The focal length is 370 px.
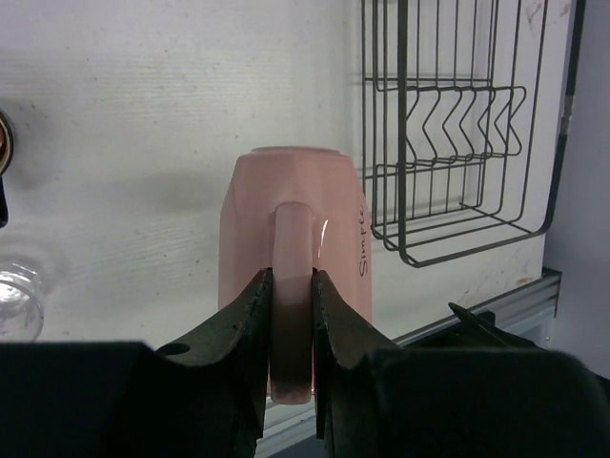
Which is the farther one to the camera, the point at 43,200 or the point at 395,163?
the point at 395,163

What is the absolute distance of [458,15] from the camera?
1.553ft

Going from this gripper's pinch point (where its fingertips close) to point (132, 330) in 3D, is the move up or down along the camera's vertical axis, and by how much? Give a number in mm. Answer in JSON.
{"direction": "down", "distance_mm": 75}

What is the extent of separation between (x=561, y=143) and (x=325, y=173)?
0.432 meters

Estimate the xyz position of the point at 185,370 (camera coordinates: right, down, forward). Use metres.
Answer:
(-0.015, 0.017, 0.044)

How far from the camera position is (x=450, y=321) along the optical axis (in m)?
0.596

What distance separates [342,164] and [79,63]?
26.2cm

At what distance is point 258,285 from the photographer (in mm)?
124

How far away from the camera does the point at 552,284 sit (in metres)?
0.706

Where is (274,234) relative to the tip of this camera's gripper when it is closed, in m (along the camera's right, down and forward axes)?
(-0.008, -0.023, 0.014)

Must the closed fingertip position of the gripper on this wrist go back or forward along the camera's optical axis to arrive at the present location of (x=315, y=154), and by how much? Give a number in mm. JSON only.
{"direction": "forward", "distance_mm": 26}

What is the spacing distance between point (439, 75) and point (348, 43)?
0.471ft

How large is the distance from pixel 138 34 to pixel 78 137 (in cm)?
10.2

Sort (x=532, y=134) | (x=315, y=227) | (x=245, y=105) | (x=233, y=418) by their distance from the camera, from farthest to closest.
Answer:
(x=532, y=134) > (x=245, y=105) > (x=315, y=227) > (x=233, y=418)

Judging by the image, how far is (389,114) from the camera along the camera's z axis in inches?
17.90

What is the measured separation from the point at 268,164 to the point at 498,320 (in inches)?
24.36

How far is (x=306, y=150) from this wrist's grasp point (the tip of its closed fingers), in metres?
0.069

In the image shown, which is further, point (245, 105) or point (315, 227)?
point (245, 105)

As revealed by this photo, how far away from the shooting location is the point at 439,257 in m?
0.549

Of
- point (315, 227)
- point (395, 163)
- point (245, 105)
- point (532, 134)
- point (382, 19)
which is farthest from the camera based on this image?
point (532, 134)

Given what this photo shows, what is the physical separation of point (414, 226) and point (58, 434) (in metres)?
0.511

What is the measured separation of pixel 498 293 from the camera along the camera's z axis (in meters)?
0.645

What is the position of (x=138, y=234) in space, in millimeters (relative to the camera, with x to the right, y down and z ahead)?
(-165, 2, 354)

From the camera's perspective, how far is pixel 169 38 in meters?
0.328

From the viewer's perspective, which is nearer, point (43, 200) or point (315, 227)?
point (315, 227)

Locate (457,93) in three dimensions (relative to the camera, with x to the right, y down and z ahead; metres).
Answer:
(0.200, -0.188, 0.501)

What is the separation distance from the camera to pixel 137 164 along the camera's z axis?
1.114 ft
